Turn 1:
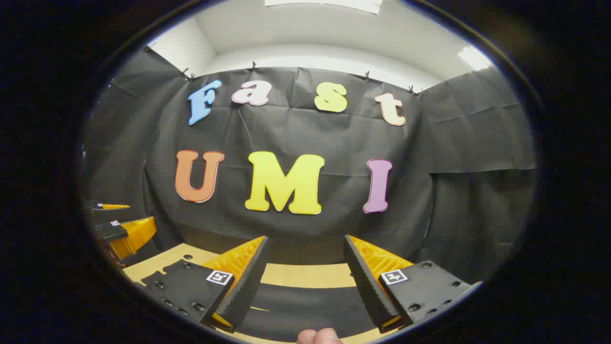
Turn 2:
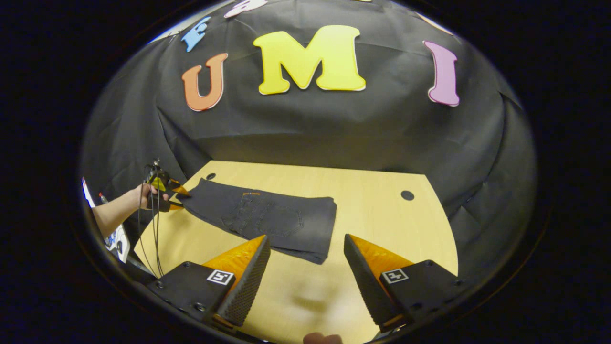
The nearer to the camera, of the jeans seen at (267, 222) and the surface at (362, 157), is the jeans seen at (267, 222).
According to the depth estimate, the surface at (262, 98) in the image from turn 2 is 523 mm from the camera.
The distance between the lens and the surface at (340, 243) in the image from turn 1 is 786 mm.
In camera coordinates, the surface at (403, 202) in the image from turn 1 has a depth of 833 mm.
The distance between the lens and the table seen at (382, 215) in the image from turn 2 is 455 mm.
